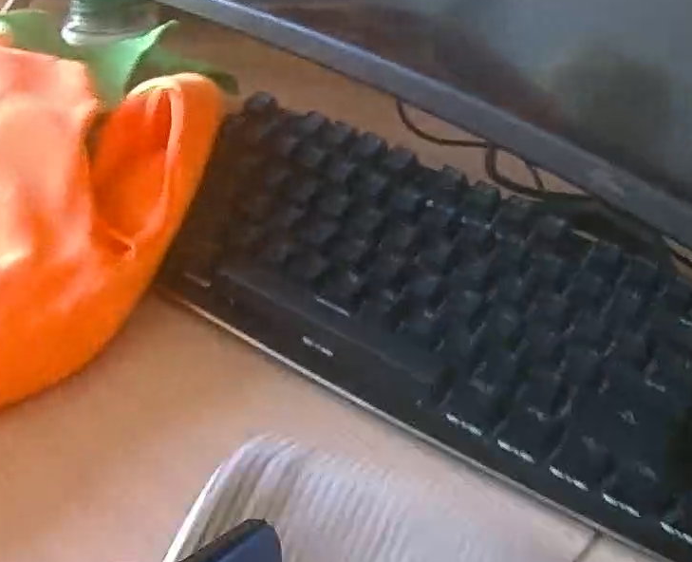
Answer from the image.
**distance the tan desk near (28, 479) and the point at (232, 450)
Tell me briefly.**
81 mm or so.

**distance the point at (533, 134) and the black keyboard near (560, 346)
Tell me briefly.**
104 mm or so.

**distance the point at (537, 299) and the point at (321, 177)
Tell me briefly.**
122 mm or so.

